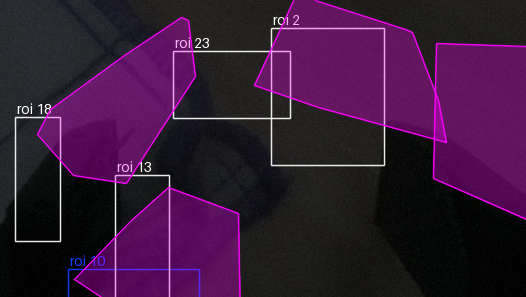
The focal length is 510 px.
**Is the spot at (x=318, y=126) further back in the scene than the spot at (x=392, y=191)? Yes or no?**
Yes

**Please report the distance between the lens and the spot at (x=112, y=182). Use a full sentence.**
Along the camera's viewing axis, the spot at (x=112, y=182) is 8.3 cm out.

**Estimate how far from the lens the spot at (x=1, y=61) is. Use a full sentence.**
The z-distance from the camera to the spot at (x=1, y=61) is 9.9 cm.

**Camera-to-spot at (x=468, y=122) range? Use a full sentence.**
In camera coordinates, the spot at (x=468, y=122) has a depth of 12.6 cm.

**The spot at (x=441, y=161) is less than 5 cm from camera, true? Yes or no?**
No

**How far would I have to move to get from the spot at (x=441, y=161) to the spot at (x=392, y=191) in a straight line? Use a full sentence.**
Measured in 3D, the distance from the spot at (x=441, y=161) to the spot at (x=392, y=191) is 1.5 cm.

